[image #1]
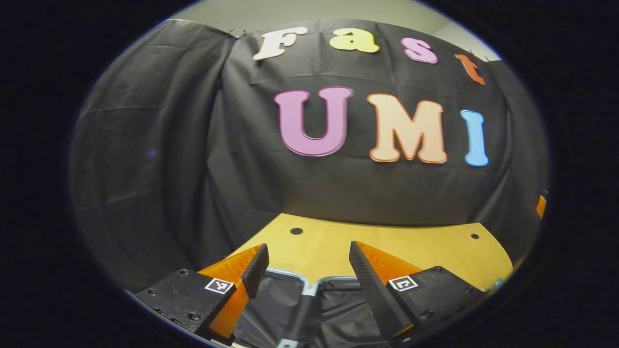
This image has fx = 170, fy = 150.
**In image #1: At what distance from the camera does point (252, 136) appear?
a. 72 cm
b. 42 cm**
a. 72 cm

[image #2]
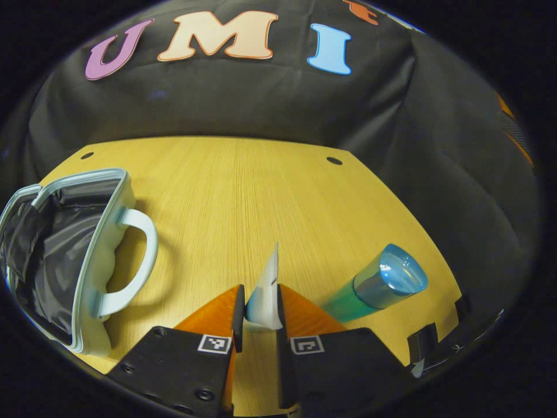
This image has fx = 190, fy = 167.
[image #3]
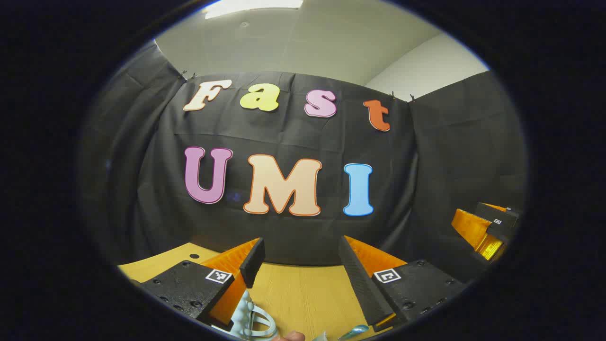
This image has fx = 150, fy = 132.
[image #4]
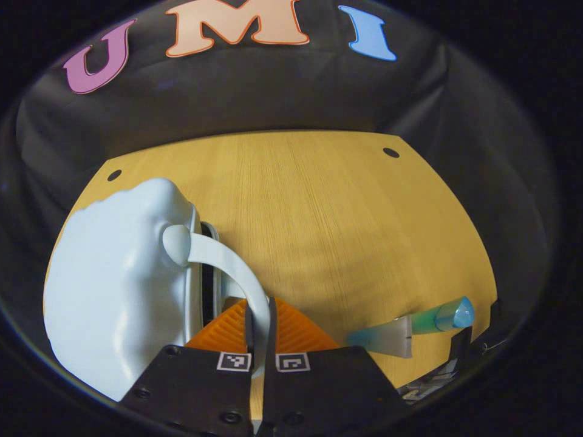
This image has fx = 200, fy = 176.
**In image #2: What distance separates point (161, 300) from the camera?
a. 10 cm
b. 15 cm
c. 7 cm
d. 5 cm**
b. 15 cm

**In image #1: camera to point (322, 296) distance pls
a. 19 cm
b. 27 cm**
b. 27 cm

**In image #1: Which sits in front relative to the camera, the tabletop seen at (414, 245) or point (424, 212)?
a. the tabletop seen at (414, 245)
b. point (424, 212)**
a. the tabletop seen at (414, 245)

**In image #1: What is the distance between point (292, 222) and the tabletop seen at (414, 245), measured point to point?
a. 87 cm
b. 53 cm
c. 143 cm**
b. 53 cm

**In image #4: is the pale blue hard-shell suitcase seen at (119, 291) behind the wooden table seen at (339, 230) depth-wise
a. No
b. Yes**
a. No

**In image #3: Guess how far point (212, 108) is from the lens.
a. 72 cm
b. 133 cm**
a. 72 cm

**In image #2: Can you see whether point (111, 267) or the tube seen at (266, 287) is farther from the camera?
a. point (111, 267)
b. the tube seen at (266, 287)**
a. point (111, 267)

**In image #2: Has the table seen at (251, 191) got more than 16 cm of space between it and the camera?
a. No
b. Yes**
b. Yes

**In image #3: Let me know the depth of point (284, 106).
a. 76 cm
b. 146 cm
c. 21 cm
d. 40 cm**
a. 76 cm

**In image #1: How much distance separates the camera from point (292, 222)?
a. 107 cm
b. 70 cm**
b. 70 cm

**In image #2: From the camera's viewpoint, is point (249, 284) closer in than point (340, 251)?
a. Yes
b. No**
a. Yes

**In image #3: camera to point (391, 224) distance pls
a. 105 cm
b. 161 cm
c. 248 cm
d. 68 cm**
d. 68 cm

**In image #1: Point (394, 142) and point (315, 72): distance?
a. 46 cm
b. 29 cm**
a. 46 cm

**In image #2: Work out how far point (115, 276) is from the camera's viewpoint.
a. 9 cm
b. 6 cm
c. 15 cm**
c. 15 cm

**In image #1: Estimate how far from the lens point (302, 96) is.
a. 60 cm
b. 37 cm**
a. 60 cm

